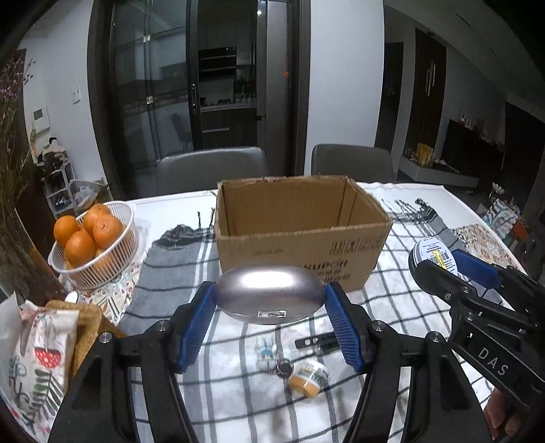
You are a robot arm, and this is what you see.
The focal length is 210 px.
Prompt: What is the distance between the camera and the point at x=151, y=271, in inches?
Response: Approximately 14.3in.

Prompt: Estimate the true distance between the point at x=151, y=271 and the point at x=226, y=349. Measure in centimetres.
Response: Approximately 22.0cm.

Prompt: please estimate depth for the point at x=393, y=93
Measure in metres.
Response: Approximately 2.112m.

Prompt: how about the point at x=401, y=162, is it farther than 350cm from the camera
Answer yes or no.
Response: No.

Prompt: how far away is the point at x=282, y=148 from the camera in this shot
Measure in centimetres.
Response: Approximately 160.4cm.

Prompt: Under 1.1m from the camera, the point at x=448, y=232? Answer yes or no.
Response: Yes.

